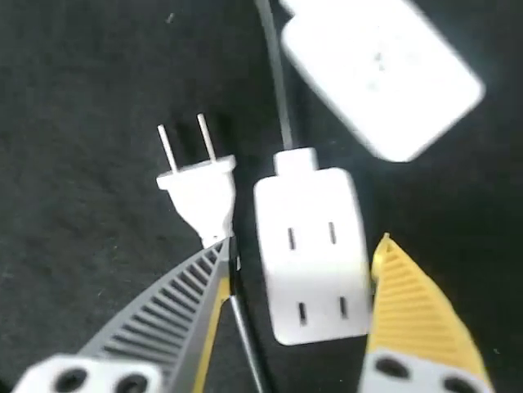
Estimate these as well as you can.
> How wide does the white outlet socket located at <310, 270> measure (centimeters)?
approx. 3.1 cm
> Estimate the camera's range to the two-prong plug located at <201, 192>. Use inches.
approx. 4.7 in
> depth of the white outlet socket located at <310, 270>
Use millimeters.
approx. 108 mm
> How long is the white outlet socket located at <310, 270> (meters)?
approx. 0.057 m
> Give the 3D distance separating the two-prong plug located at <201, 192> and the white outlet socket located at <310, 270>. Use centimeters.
approx. 4.2 cm
